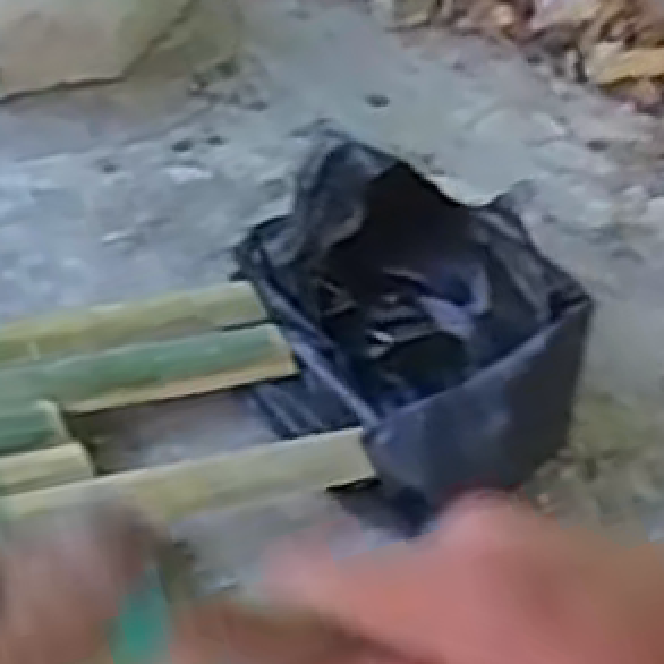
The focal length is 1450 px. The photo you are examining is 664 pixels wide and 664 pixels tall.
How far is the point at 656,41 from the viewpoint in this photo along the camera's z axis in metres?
1.088

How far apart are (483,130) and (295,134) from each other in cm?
13.5

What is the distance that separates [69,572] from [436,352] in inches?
18.63

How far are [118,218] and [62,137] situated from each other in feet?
0.379

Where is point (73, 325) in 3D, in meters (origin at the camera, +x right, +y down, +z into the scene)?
(-0.134, -0.004, 0.745)

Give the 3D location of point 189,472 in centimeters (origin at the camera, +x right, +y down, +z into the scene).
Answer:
(-6.5, 6.4, 66.3)

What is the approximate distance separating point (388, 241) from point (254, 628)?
1.471ft

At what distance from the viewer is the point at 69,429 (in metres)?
0.676

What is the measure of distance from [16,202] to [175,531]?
0.318 meters

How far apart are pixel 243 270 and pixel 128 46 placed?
27.3 cm

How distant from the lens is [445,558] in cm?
34.5

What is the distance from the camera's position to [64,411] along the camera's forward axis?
69.4 cm

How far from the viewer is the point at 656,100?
1.057m

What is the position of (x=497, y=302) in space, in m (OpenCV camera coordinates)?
(0.084, -0.015, 0.758)

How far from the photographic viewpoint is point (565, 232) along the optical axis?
0.888 meters

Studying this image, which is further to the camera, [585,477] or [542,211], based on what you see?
[542,211]

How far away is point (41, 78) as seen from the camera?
3.290 feet

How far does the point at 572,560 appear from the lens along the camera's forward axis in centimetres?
34.8

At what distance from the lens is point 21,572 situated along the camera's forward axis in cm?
28.9
